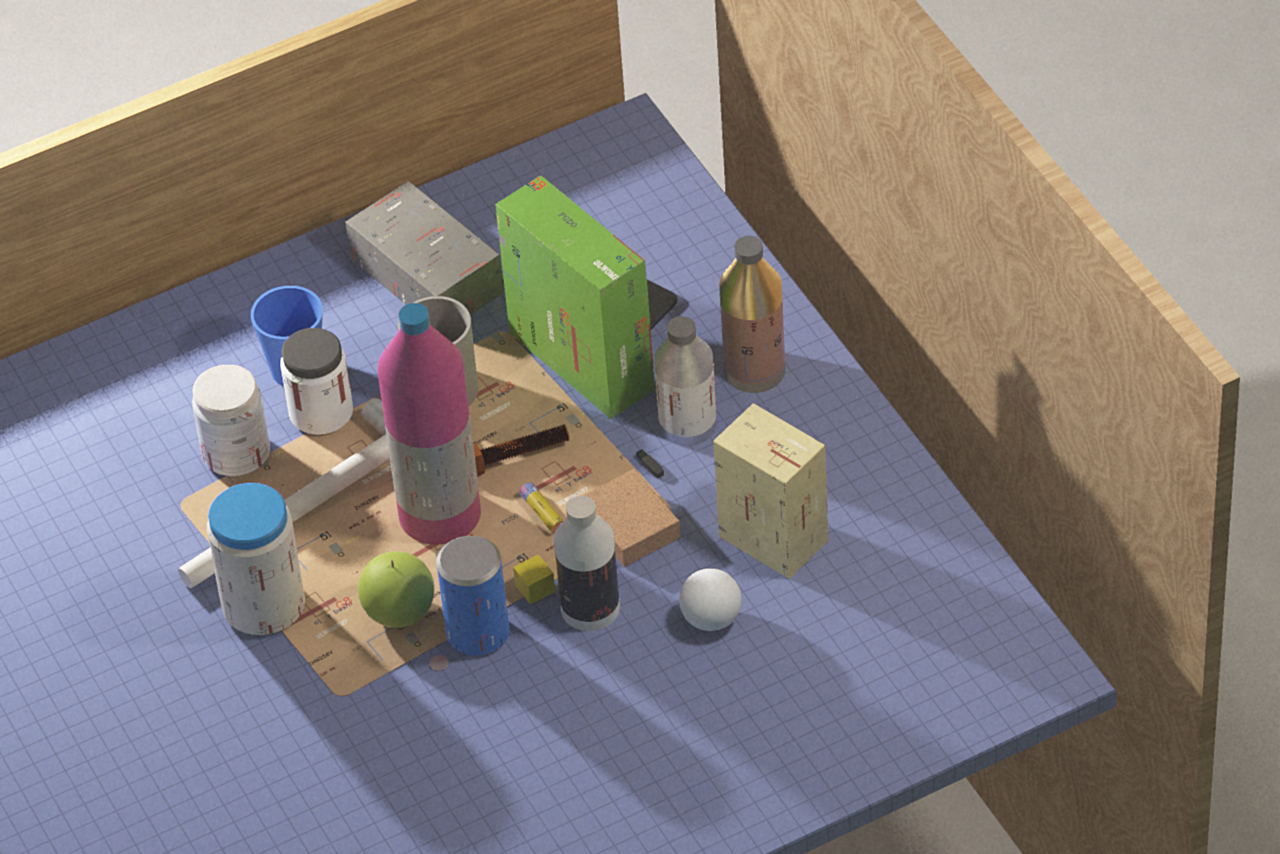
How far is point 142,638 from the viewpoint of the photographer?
4.741 m

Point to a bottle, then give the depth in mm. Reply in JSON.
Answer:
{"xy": [428, 431], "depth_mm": 4668}

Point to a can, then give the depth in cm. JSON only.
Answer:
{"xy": [473, 595], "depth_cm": 462.3}

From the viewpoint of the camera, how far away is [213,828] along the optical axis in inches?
180.09

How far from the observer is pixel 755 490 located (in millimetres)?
4681

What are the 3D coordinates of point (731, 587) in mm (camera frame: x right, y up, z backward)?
(94, -164, -4674)

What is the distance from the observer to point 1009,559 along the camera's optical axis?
4.750 meters

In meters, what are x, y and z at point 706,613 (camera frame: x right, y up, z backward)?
(0.068, -0.191, -4.665)

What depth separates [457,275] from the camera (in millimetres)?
4975

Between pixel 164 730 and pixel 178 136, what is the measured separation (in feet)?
2.408

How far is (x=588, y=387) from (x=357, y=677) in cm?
43.8

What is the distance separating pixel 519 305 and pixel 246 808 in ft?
2.215

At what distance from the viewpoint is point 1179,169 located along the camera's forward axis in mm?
6147

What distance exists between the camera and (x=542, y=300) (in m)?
4.880

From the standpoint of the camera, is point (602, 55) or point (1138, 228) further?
point (1138, 228)

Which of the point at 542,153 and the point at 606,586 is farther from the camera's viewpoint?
the point at 542,153

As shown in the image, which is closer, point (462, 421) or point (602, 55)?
point (462, 421)

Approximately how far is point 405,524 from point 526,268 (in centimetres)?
30.7

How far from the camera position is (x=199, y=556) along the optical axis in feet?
15.675
